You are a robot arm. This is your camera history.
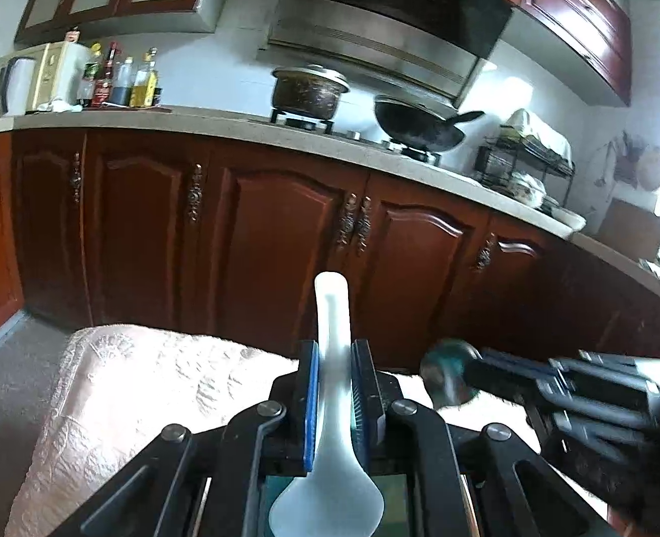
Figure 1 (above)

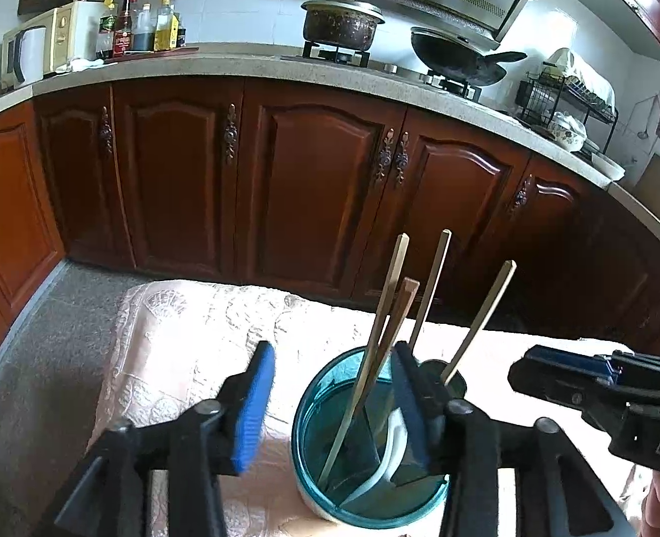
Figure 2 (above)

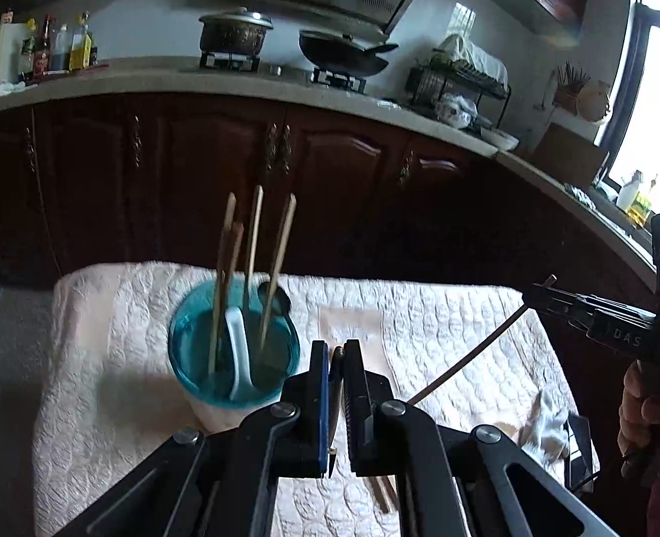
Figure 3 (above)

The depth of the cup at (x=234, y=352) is 0.250 meters.
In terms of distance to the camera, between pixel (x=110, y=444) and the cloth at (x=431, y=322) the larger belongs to the cloth at (x=431, y=322).
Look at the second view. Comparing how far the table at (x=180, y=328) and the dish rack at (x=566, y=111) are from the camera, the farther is the dish rack.
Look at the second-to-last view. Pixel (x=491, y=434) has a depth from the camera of 0.060 meters.
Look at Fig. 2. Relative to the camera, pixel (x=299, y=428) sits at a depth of 0.173 meters.
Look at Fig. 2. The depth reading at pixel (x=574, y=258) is 0.884 meters.
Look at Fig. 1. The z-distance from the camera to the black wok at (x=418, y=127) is 0.872 meters.
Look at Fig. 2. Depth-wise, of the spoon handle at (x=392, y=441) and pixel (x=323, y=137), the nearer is the spoon handle at (x=392, y=441).
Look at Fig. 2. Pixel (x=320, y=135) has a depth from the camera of 0.724 meters.
